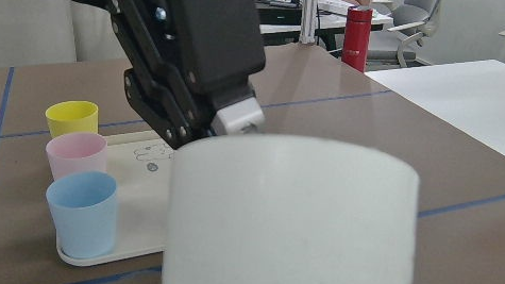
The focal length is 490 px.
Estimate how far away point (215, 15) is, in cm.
21.2
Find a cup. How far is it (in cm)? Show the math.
Pixel: (81, 198)
Endpoints: (76, 173), (99, 255)
Span in pixels = sqrt((99 - 76)**2 + (255 - 173)**2) = 85 px
Real span ~ 9.7 cm
Depth = focal length * real span / span in pixels = 490 * 9.7 / 85 = 55.9 cm
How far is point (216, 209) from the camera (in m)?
0.14
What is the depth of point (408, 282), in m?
0.15
